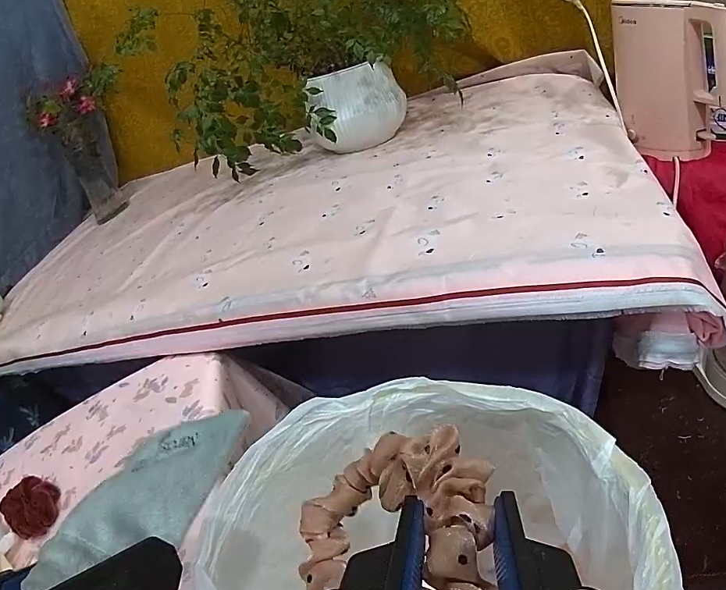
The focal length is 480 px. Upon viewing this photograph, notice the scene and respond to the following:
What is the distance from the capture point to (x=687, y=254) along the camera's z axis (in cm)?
30.5

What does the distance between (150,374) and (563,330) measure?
477 mm

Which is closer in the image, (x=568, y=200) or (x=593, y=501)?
(x=593, y=501)

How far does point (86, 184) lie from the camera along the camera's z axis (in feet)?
3.62

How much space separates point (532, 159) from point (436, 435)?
18.87 inches

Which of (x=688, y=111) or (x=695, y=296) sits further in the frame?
(x=688, y=111)

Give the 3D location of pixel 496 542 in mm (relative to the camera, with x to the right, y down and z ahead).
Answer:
(30, 57, 98)

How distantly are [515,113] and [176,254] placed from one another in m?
0.54

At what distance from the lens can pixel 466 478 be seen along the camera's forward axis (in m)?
0.12

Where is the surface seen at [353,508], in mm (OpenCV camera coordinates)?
(-4, 61, 131)

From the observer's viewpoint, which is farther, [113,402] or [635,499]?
[113,402]

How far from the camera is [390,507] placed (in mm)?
124

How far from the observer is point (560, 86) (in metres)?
0.75

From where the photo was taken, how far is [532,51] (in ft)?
2.61

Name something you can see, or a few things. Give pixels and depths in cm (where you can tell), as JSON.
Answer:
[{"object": "higher pink-covered table", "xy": [379, 220], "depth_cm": 49.5}, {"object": "potted plant", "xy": [355, 103], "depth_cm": 69.3}, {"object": "tan dotted scrunchie", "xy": [421, 488]}]

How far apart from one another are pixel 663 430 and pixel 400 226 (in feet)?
1.34

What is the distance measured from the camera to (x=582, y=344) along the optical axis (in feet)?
1.78

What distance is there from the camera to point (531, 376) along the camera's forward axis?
1.953ft
